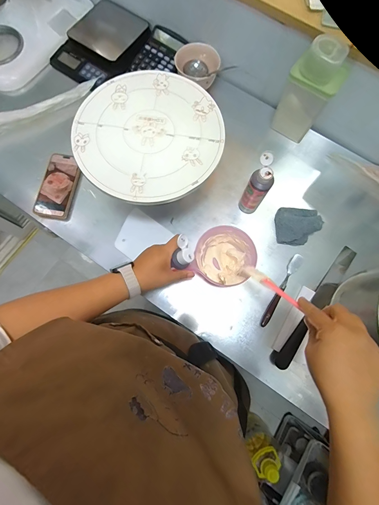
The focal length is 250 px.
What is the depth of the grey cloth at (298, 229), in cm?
58.4
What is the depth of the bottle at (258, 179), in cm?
53.9
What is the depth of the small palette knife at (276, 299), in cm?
55.5
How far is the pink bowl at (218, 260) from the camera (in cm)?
54.1
